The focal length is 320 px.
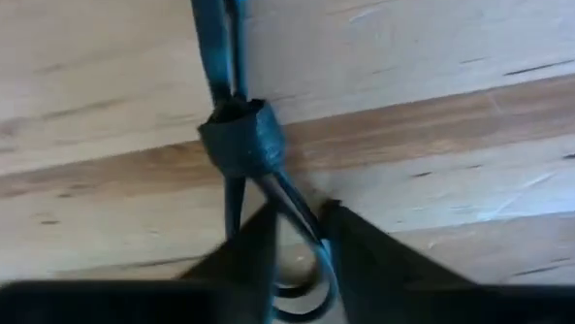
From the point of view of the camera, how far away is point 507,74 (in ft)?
0.237

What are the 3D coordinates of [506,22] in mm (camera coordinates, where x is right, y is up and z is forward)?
(48, 30, 69)

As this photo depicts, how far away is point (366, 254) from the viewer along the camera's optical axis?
2.94 inches

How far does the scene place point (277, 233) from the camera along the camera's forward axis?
0.308 feet

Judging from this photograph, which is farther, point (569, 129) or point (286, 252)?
point (286, 252)

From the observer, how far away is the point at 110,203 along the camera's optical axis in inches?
3.48

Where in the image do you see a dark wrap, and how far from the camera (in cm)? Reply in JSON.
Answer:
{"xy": [242, 142], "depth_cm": 7.2}

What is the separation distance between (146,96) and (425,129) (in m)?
0.071

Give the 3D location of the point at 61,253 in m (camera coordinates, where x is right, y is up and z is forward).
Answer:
(-0.071, -0.029, 0.096)

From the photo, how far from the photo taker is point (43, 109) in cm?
8.4

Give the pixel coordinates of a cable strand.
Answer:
[301,226]

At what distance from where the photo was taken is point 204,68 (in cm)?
7.1

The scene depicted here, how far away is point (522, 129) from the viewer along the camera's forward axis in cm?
7.6

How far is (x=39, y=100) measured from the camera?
0.083m

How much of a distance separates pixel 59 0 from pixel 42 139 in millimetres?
37

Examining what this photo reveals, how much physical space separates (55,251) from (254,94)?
8.1cm

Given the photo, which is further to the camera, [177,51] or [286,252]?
[286,252]

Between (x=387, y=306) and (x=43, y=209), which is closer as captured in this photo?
(x=387, y=306)

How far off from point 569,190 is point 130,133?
0.116 m
